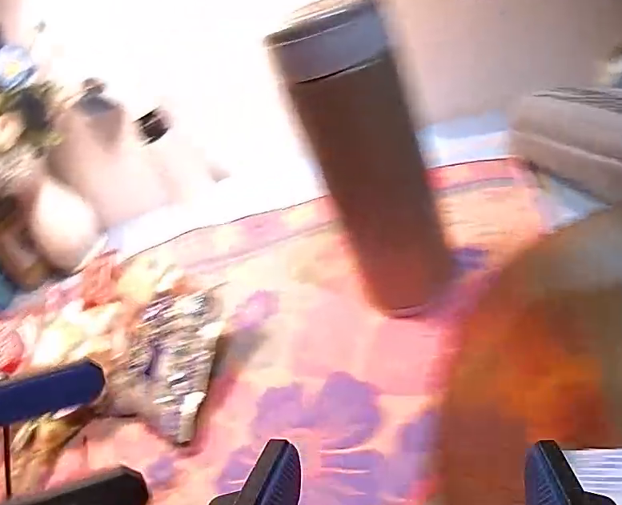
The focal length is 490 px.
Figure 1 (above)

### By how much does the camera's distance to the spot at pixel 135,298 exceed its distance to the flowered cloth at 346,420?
16.6 centimetres

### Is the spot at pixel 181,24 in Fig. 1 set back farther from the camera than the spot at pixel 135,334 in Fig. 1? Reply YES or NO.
YES

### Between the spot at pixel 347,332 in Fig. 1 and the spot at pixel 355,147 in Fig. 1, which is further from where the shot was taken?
The spot at pixel 347,332 in Fig. 1

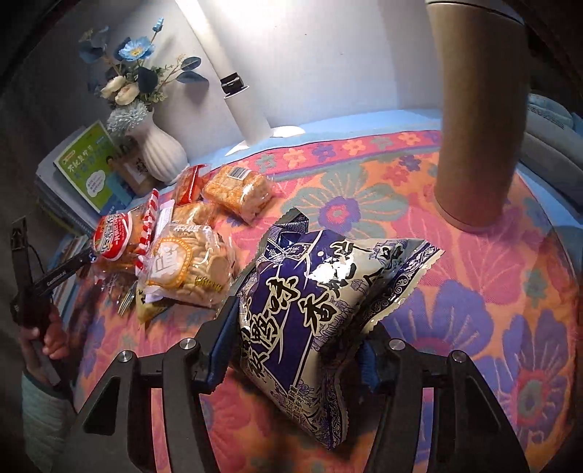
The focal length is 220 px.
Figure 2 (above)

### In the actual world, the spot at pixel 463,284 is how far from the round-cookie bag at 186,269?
20.7 centimetres

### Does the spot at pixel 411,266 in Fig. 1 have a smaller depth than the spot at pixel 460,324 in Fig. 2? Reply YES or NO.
NO

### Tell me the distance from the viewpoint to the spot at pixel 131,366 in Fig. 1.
34.7 centimetres

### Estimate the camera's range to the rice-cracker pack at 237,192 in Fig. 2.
22.6 centimetres

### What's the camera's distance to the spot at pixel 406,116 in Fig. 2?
29.8 centimetres

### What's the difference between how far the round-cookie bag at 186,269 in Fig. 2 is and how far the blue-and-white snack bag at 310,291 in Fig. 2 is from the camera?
8.0 centimetres

